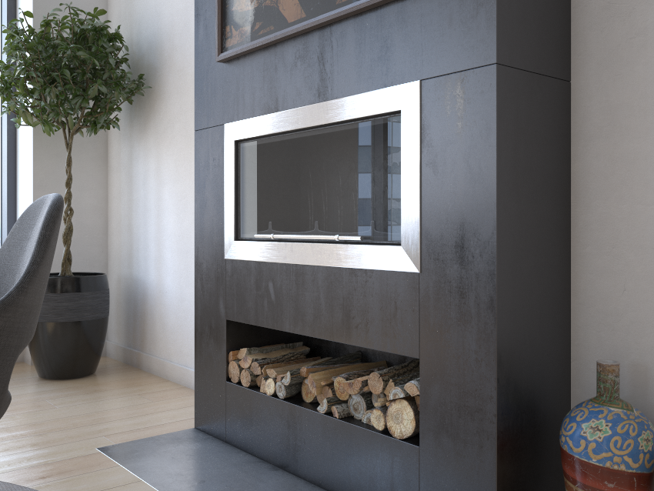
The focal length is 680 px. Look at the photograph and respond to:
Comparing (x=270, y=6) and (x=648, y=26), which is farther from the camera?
(x=270, y=6)

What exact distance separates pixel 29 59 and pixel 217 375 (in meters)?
2.01

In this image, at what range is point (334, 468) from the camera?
2.10m

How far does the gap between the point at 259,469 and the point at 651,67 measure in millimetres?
1705

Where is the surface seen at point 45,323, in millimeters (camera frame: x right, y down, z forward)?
(-1457, 404, 3581)

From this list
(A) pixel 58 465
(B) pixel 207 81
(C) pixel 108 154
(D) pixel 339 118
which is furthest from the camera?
(C) pixel 108 154

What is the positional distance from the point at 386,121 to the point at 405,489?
1013 mm

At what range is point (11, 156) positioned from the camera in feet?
14.1

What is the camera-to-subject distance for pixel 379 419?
76.5 inches

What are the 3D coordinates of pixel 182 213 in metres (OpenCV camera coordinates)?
(-0.75, -0.17, 3.55)

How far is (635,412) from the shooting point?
61.3 inches

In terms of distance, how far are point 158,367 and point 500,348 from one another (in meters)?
2.55

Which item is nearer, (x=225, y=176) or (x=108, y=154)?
(x=225, y=176)

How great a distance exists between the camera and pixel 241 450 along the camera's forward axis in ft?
8.24

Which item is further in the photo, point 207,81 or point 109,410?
point 109,410

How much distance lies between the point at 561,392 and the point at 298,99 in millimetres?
1192

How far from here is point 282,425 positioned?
7.59 feet

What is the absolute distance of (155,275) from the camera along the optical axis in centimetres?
381

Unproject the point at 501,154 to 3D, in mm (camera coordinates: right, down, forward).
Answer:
(416, -217, 1614)

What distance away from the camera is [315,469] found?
2.18m

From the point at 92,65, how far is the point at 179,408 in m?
1.86

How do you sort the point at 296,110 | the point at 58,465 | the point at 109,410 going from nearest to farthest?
the point at 296,110, the point at 58,465, the point at 109,410

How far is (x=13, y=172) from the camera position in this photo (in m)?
4.30
